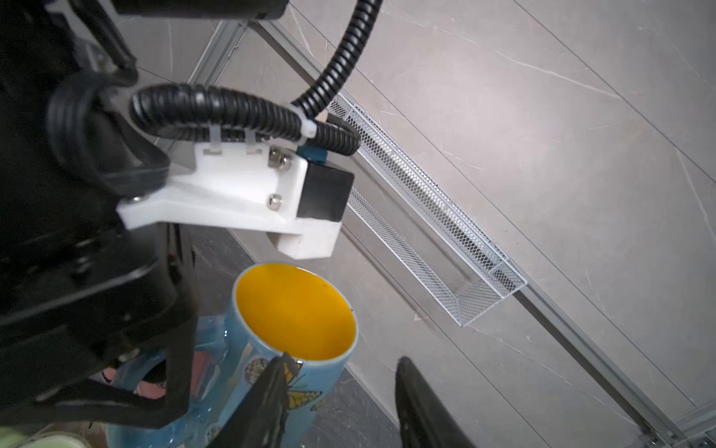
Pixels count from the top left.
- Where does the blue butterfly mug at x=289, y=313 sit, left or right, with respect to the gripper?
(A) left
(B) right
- (A)
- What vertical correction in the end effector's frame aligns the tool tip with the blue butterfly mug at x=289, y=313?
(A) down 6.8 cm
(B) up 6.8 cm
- (A)
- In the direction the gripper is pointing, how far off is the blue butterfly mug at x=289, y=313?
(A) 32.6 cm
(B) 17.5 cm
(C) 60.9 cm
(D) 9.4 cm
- (D)
